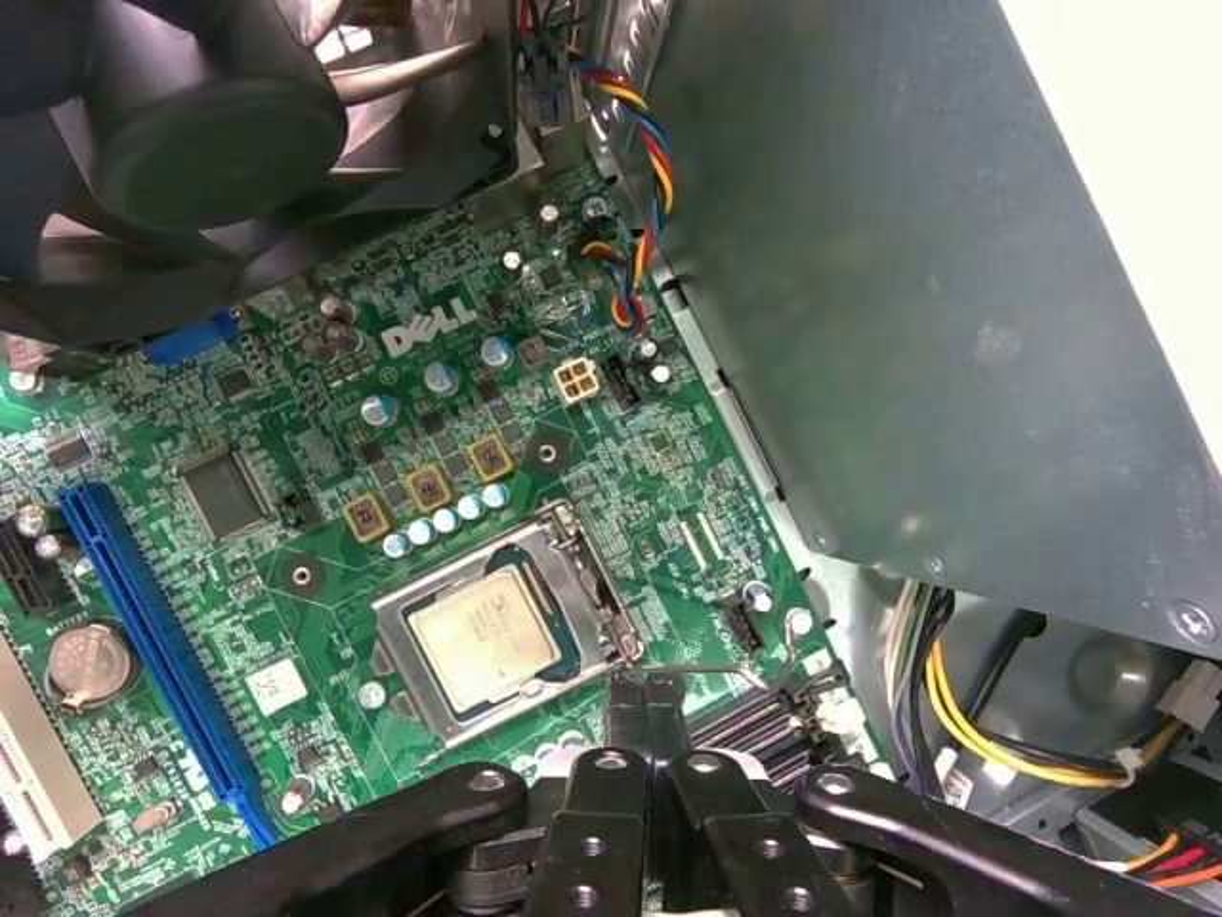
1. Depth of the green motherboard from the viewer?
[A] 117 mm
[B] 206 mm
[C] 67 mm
B
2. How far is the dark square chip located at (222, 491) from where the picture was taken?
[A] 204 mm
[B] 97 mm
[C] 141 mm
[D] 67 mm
A
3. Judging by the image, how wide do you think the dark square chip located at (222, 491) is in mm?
17 mm.
